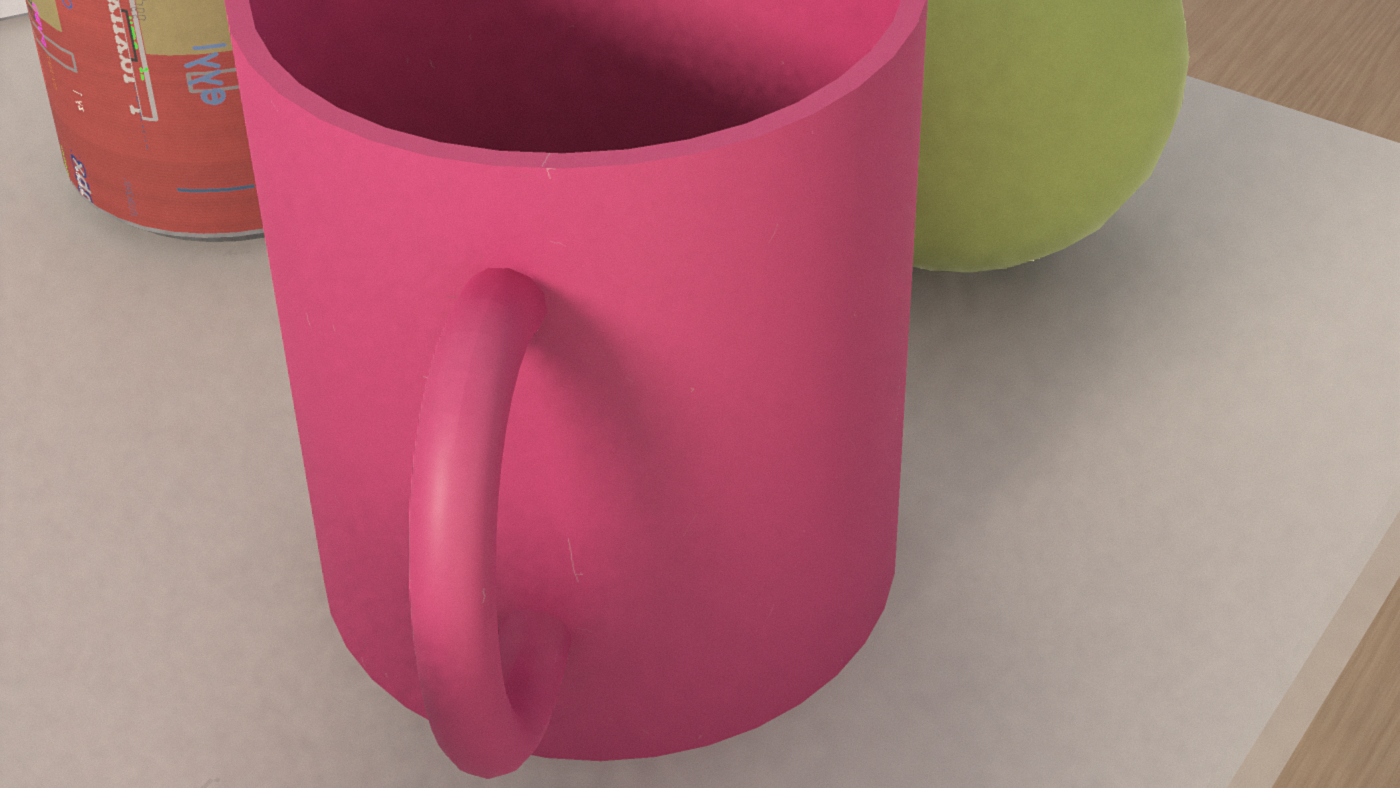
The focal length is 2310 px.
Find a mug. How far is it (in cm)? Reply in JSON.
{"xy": [640, 331], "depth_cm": 27.8}
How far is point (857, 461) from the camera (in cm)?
31.7
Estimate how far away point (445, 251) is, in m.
0.273
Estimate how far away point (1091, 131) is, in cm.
37.3
